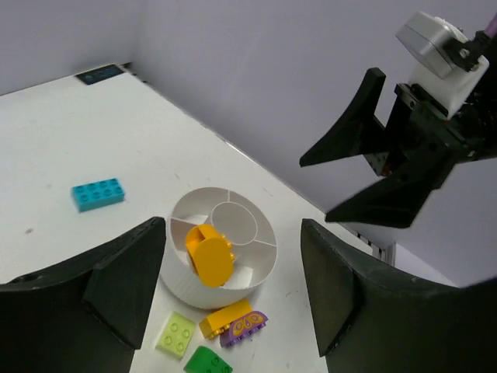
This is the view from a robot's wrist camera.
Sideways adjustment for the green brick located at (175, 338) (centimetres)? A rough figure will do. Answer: left 7
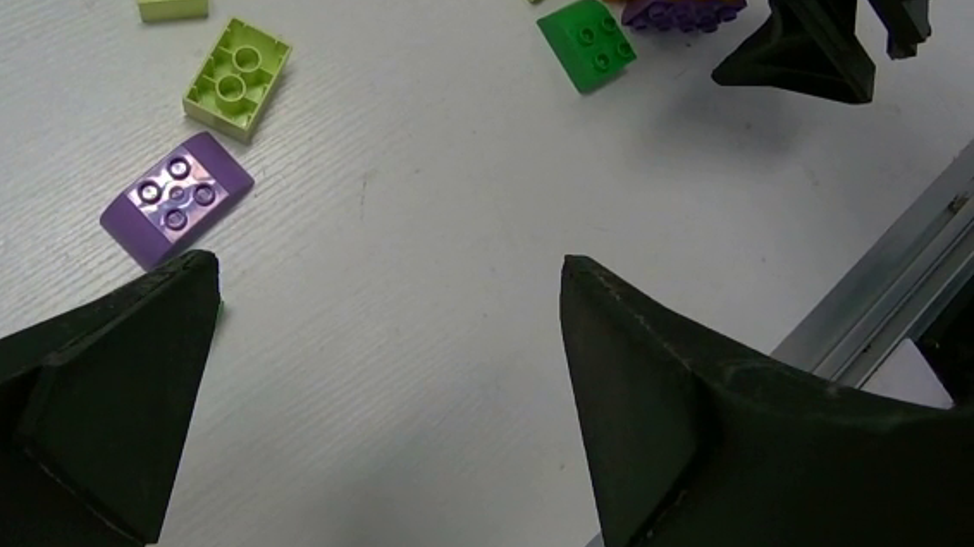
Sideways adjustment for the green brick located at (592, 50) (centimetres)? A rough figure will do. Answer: right 10
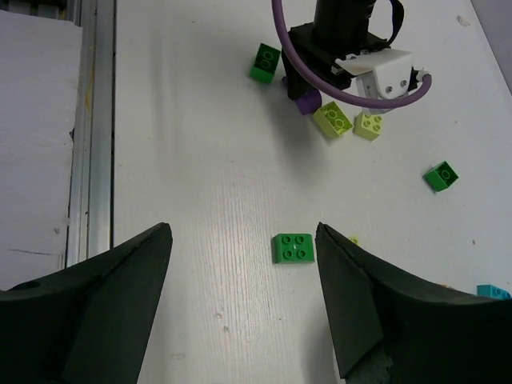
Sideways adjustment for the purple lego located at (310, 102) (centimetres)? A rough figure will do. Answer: right 8
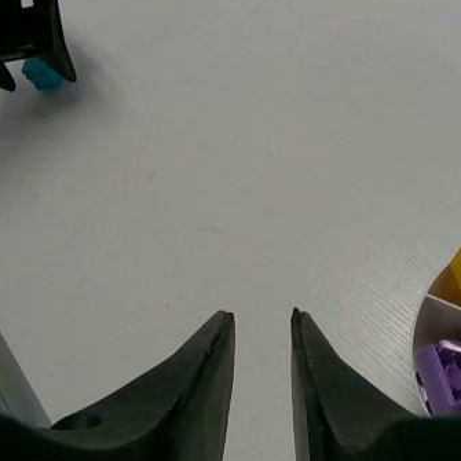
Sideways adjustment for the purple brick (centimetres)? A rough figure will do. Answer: right 9
